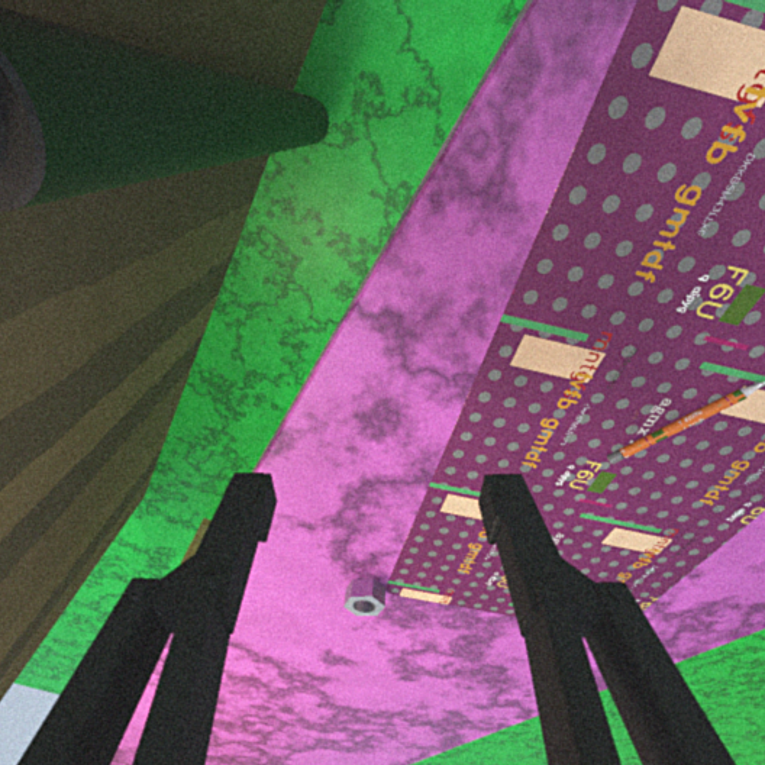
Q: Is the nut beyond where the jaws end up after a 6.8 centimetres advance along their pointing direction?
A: Yes
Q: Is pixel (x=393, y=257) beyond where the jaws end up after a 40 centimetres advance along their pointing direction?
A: No
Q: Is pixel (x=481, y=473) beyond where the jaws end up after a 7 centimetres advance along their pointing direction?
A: Yes
